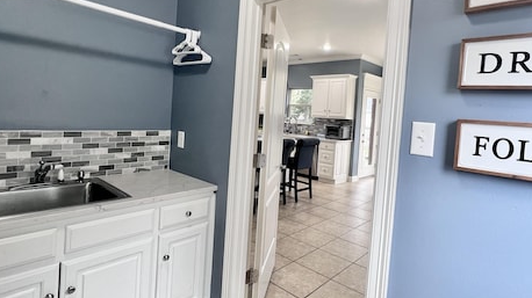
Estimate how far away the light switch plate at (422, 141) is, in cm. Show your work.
Edges: (423, 121), (423, 156)
True span ≈ 13.1 cm
Span in pixels = 156 - 121 = 35 px
Focal length ≈ 290 px
Distance = focal length * true span / span in pixels = 290 * 13.1 / 35 = 108.5 cm
